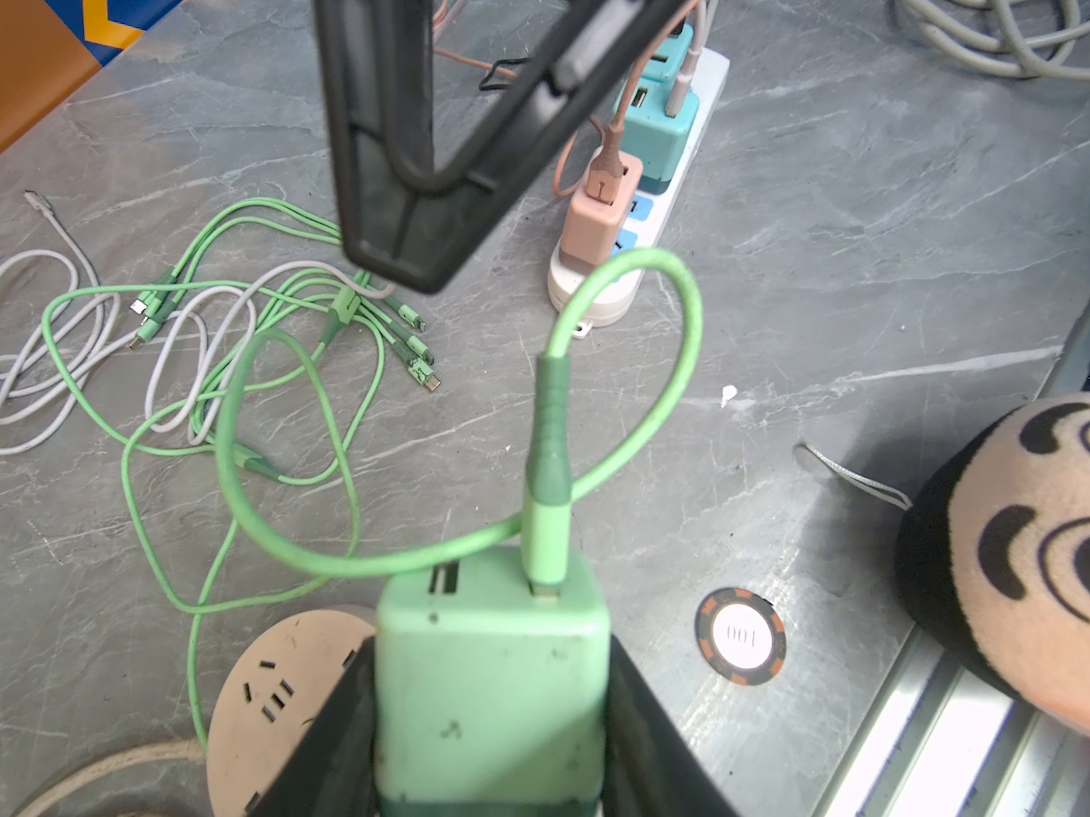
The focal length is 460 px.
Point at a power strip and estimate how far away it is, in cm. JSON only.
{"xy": [650, 214], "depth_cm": 26.8}
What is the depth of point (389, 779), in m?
0.077
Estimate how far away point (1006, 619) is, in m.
0.155
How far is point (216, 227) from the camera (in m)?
0.341
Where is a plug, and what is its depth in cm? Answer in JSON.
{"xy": [595, 216], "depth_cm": 21.7}
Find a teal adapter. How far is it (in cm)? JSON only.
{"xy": [490, 656], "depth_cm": 7.5}
